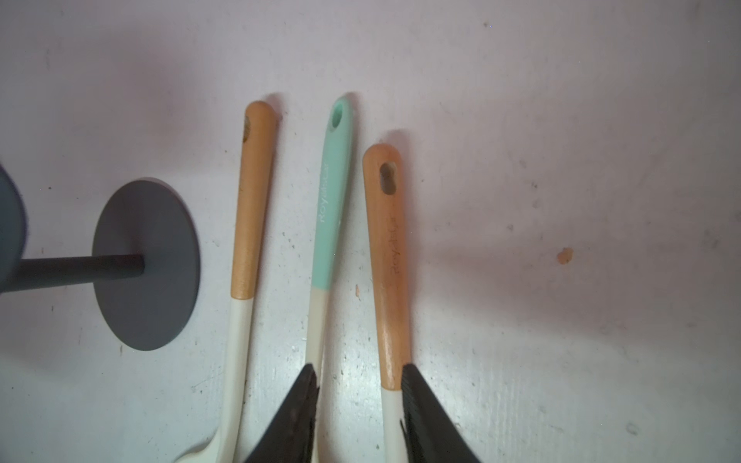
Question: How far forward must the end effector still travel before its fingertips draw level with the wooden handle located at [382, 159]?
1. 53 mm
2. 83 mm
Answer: 2. 83 mm

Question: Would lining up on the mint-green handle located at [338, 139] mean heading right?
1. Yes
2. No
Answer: 2. No

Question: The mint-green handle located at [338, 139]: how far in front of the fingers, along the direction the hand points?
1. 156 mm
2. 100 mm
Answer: 2. 100 mm

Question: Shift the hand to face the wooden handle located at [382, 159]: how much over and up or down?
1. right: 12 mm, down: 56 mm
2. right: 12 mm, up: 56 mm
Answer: 2. right: 12 mm, up: 56 mm

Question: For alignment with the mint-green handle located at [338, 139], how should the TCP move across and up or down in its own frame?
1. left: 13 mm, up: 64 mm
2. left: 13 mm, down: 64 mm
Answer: 1. left: 13 mm, up: 64 mm

